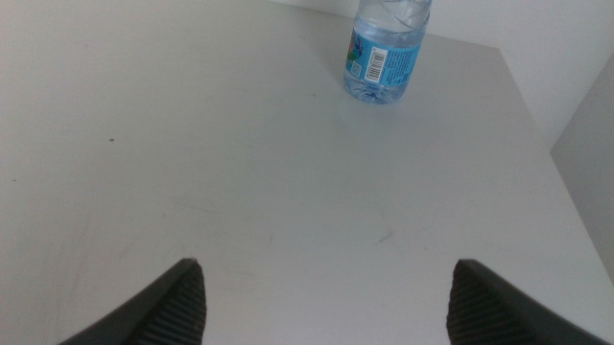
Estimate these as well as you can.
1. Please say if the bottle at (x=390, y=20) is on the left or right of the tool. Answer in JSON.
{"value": "right"}
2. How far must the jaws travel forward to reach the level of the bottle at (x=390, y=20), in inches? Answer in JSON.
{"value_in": 11.7}
